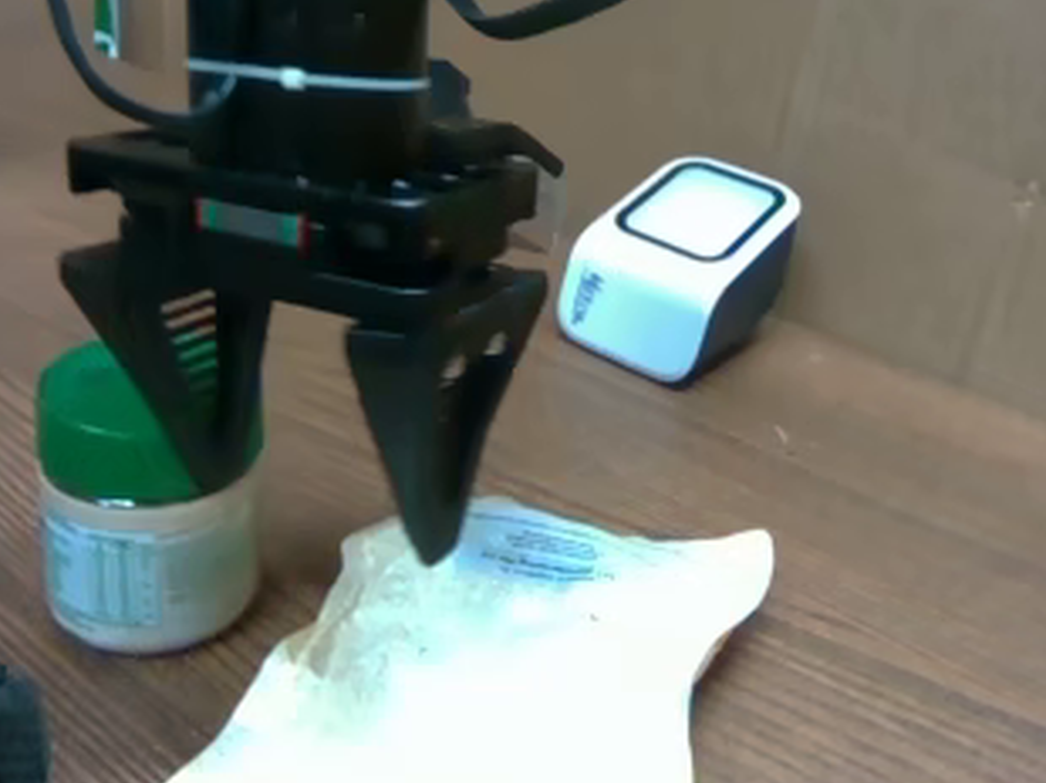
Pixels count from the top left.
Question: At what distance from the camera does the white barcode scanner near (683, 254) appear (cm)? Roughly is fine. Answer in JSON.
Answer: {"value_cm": 58}

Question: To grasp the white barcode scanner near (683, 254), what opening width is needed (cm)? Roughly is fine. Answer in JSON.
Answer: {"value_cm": 11}

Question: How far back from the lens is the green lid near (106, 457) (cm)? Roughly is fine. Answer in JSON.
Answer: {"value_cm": 31}

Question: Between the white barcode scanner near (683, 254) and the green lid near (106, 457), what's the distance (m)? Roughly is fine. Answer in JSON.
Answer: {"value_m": 0.33}

